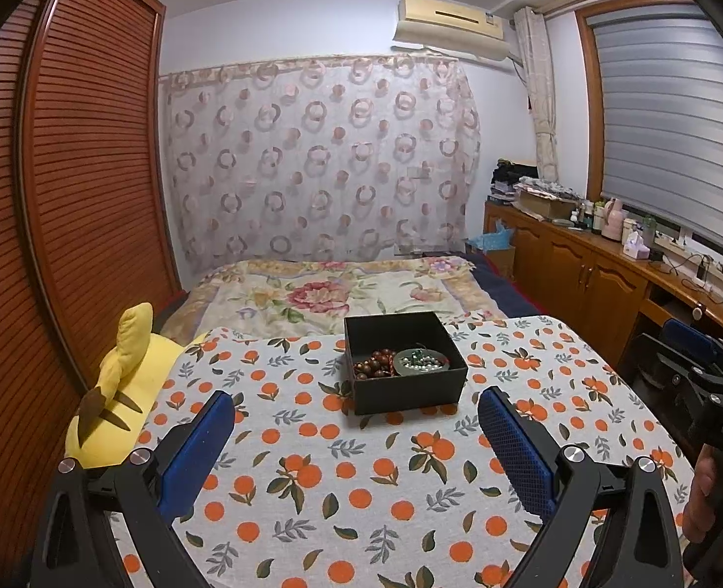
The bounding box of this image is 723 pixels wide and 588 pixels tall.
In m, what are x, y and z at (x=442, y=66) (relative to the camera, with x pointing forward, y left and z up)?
(1.734, -0.606, 1.699)

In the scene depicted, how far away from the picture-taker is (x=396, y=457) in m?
0.274

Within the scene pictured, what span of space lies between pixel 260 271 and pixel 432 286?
813mm

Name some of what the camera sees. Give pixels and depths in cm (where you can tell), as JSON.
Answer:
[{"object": "brown bead bracelet", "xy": [375, 362]}, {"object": "slatted wooden wardrobe", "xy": [62, 193]}, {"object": "orange-print tablecloth", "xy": [338, 489], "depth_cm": 24.1}, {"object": "yellow plush toy", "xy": [121, 395], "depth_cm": 42.6}, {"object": "black open box", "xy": [410, 393], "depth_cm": 31.7}, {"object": "floral cover", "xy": [328, 292], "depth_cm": 127.2}]

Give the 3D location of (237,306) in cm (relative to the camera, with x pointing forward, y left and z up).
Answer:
(109.8, 47.6, -4.5)

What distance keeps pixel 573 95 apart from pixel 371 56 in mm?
1482

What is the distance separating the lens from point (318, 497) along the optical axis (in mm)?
231

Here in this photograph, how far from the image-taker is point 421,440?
0.958 ft

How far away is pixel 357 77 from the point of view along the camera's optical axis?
173.7 centimetres

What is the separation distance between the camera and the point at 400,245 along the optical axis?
2.308 metres

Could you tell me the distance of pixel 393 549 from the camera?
183mm

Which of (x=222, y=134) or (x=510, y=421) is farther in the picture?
(x=222, y=134)

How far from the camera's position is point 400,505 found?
0.223m

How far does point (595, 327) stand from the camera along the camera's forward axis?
48.17 inches

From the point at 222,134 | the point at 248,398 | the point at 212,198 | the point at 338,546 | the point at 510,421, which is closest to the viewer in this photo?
the point at 510,421

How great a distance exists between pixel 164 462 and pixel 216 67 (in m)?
2.421

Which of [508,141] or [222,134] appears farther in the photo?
[508,141]

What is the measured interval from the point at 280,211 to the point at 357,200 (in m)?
0.557
